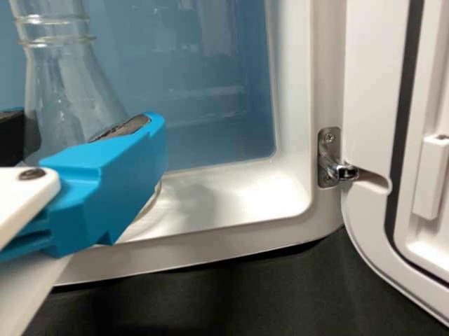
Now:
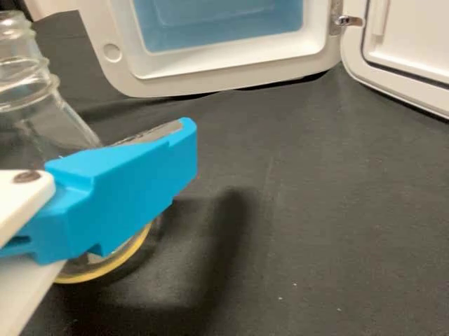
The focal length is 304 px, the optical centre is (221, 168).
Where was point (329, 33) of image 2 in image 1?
[318, 184]
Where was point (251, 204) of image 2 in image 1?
out of view
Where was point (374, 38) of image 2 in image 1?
[417, 220]
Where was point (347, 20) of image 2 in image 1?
[353, 173]
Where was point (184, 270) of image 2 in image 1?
out of view
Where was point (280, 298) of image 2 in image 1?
out of view
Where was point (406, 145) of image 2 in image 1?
out of view
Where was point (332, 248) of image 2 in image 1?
out of view
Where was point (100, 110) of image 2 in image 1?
out of view
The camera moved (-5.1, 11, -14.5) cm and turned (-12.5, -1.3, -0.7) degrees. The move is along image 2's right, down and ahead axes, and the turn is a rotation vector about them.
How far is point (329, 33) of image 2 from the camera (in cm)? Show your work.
Match in image 1: (318, 184)
Lens distortion: small
With the camera's turn undone = (318, 184) rotated by (12.5, 1.3, 0.7) degrees = (327, 118)
Shift in y = 118 - 33 = 85 px
Pixels from centre = 118 - 168 = -50 px
Depth = (focal length * move down - pixels from centre * move ahead) / shift = (304 * 11 - (-50) * (-14.5)) / 85 = (3344 - 725) / 85 = 2619 / 85 = 30.8 cm
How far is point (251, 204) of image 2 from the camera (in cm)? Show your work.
Match in image 1: out of view, so can't triangulate
Depth by eye ≈ 20.6 cm
